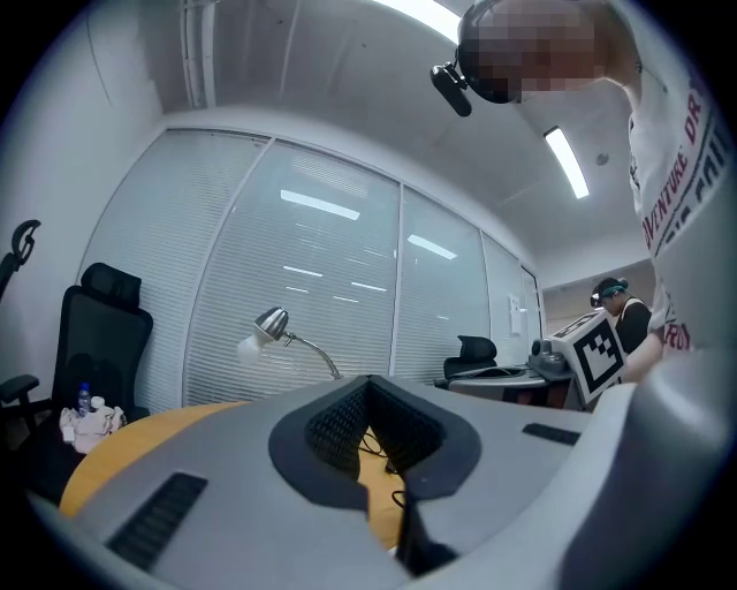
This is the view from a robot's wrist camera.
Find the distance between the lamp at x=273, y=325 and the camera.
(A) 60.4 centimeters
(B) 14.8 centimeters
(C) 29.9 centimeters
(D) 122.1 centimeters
(C)
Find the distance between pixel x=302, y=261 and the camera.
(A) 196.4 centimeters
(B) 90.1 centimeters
(B)
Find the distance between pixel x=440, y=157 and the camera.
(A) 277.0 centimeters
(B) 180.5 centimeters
(B)
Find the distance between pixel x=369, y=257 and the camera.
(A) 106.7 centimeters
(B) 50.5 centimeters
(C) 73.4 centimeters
(A)
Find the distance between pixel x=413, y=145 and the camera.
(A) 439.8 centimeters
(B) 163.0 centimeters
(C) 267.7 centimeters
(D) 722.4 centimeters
(B)
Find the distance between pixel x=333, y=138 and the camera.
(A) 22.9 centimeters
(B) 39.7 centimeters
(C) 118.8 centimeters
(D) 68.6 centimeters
(C)
